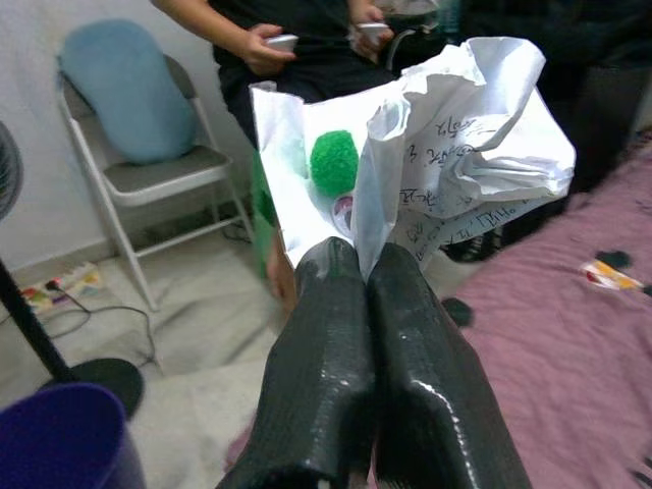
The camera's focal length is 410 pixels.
Measured from the camera, the crumpled white paper located at 448,143 is 0.105m away.
Measured in 3D, the distance from the point at 625,357 to the point at 54,382 is 1.182m.
The point at 544,428 lies at roughly 0.422m from the camera.
